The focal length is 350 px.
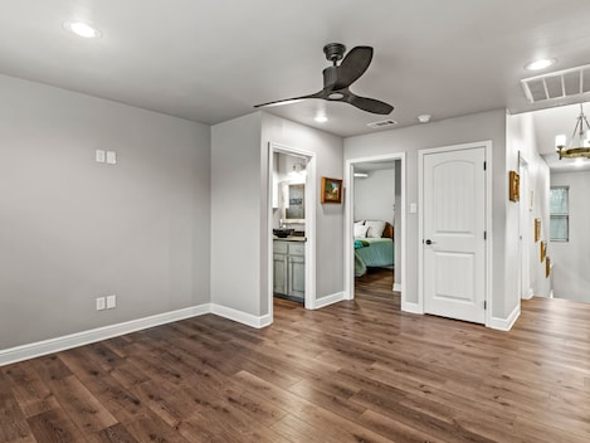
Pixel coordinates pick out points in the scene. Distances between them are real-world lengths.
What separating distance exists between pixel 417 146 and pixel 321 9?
2.83 meters

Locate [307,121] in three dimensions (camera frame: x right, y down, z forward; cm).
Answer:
(16, -123, 430)

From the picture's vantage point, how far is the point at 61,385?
8.79 feet

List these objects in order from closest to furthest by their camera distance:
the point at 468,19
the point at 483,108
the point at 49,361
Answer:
the point at 468,19
the point at 49,361
the point at 483,108

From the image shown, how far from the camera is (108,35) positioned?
7.71ft

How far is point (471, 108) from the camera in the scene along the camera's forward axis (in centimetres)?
372

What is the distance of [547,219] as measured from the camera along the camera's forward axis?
25.3 ft

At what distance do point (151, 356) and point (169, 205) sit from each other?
1.70 metres

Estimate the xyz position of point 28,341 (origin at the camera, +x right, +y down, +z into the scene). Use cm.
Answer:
(-231, 104, 321)

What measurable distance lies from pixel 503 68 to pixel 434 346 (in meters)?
2.49

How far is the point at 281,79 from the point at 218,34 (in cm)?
81

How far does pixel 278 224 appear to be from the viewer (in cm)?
678

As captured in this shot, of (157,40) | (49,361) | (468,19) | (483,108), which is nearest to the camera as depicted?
(468,19)

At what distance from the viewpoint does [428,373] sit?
275 cm

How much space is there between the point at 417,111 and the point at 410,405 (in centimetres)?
295

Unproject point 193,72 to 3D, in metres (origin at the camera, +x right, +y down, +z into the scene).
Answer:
(-0.83, -1.23, 2.92)

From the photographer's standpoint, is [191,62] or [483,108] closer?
[191,62]

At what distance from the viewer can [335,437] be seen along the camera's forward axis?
199 centimetres

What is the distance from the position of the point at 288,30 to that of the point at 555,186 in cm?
950

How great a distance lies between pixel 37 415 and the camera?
229 centimetres

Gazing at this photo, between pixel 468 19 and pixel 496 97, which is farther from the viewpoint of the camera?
pixel 496 97

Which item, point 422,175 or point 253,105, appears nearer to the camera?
point 253,105

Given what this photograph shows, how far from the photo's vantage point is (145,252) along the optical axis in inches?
156
